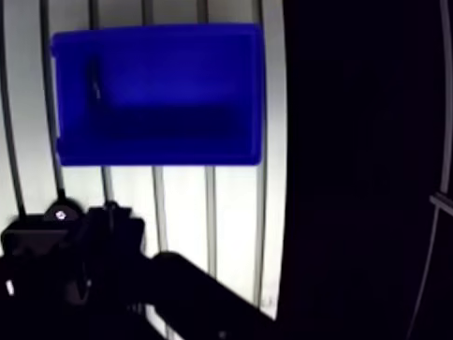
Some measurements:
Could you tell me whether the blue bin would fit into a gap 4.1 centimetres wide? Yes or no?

No.

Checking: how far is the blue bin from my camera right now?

31.5 centimetres.

